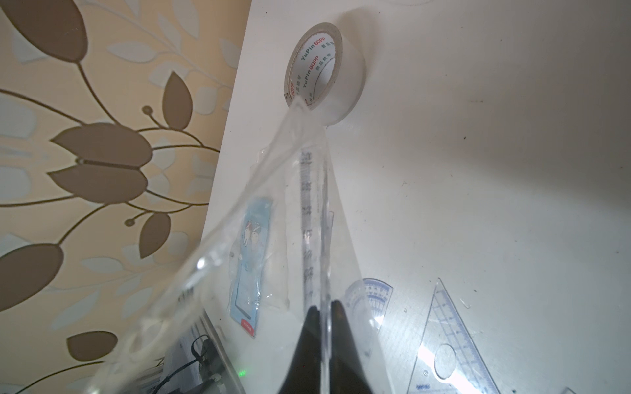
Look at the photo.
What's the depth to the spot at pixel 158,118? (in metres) 0.478 metres.
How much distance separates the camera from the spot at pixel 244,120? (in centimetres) 44.9 centimetres.
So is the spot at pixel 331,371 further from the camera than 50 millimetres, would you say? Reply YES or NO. YES.
